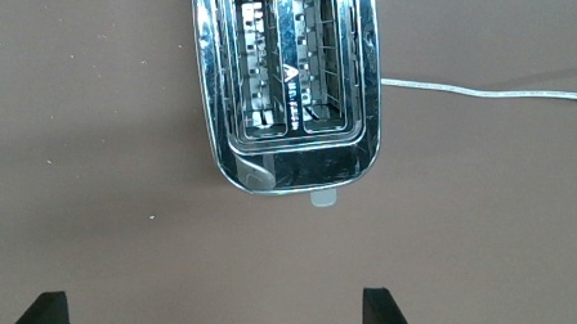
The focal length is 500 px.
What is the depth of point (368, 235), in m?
0.643
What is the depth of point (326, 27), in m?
0.442
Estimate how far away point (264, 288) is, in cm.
65.4
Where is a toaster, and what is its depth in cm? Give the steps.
Location: (283, 45)
Edges: (196, 55), (378, 39)
Size in the image = √((378 - 196)² + (55 - 39)²) = 183 px
True size ≈ 15.7 cm
Distance from the camera = focal length · true size / size in the image = 500 · 15.7 / 183 = 42.9 cm
